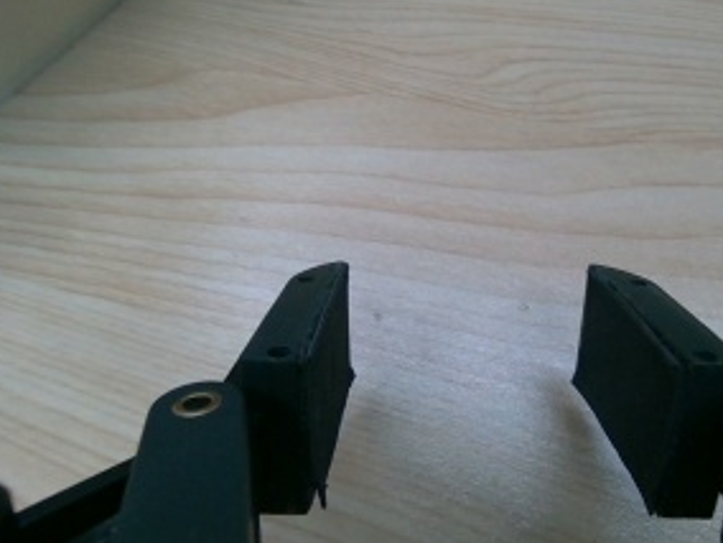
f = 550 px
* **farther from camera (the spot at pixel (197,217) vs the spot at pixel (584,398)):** The spot at pixel (197,217).
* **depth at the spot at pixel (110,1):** 8.2 inches.
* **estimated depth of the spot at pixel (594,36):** 6.9 inches.
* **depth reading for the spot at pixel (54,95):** 7.4 inches.
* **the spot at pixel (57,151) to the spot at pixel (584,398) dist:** 6.3 inches.
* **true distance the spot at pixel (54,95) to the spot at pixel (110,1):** 1.9 inches.
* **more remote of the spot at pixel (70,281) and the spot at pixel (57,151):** The spot at pixel (57,151).
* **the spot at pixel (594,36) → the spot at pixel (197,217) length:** 5.4 inches.
